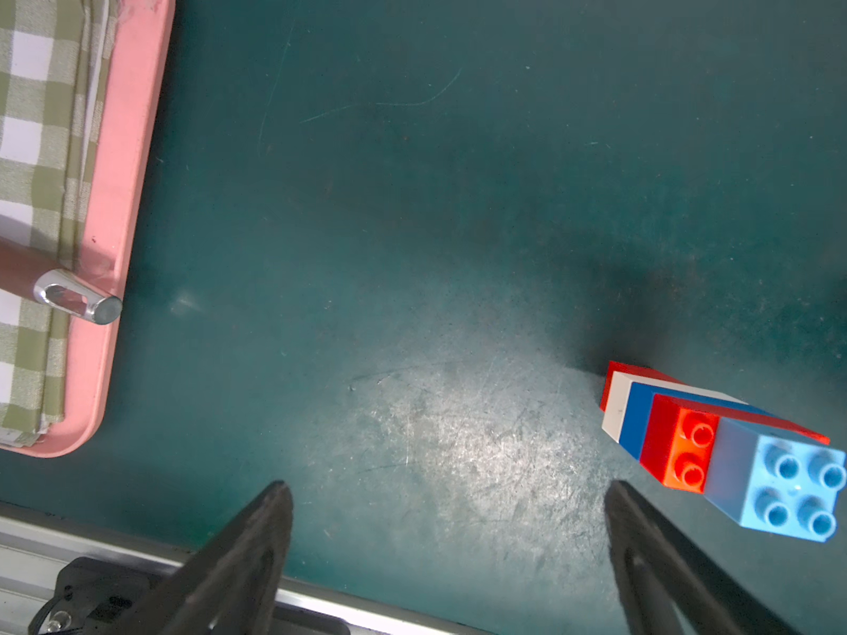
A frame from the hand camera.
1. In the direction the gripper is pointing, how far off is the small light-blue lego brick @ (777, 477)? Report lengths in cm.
That'd be 2.3 centimetres.
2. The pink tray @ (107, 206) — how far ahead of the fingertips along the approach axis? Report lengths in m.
0.164 metres ahead.
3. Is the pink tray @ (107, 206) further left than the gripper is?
yep
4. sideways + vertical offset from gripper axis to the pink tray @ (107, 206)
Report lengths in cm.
Move 21.4 centimetres to the left and 4.2 centimetres up.
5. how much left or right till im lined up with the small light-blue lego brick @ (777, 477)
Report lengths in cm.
Looks like 11.5 centimetres to the right.
